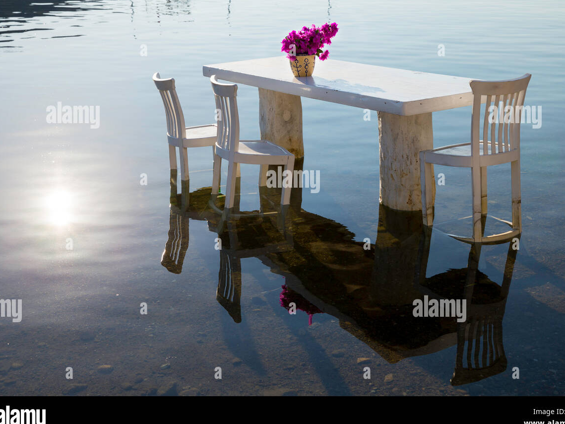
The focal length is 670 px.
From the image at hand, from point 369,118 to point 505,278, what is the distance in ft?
14.4

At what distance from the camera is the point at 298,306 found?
3.58 meters

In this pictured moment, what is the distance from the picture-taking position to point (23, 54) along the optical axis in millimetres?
12297

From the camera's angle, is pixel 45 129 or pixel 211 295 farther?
pixel 45 129

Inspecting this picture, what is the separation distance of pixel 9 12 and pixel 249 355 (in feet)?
60.6

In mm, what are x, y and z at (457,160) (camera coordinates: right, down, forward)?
(1118, -328, 4287)

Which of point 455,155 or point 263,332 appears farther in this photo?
point 455,155

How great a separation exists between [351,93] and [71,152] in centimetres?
317

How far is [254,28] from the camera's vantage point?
1542cm

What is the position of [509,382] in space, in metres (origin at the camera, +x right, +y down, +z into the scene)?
(0.97, 0.73, 2.87)

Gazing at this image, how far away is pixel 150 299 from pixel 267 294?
2.09ft

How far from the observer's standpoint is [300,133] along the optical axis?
6329 millimetres

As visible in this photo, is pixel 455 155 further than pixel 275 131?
No

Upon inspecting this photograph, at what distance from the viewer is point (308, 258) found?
4.21m

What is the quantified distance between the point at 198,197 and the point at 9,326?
87.9 inches

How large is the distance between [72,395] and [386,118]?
9.55ft

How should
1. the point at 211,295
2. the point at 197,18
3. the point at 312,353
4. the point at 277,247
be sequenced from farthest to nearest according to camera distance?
the point at 197,18 > the point at 277,247 > the point at 211,295 > the point at 312,353

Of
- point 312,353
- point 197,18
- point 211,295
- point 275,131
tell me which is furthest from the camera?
point 197,18

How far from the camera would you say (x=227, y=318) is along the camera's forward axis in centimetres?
346

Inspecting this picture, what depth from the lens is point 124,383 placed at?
115 inches

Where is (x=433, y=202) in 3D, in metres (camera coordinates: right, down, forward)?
(1.13, -0.07, 5.02)

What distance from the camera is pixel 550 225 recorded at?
15.0 feet

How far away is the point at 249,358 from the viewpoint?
3088 mm
